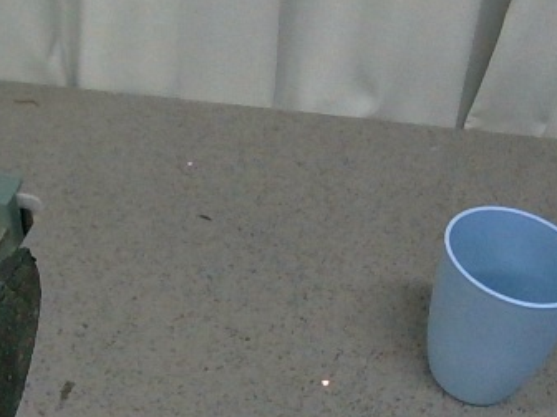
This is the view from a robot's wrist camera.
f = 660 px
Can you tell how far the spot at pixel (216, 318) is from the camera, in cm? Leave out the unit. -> 45.1
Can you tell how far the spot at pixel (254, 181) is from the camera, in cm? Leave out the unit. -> 57.5
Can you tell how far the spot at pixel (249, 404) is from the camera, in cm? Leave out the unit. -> 40.1
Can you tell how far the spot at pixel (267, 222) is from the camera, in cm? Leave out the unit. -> 53.3
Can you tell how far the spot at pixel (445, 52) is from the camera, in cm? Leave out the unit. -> 61.6
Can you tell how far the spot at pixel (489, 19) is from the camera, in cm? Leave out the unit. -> 60.6
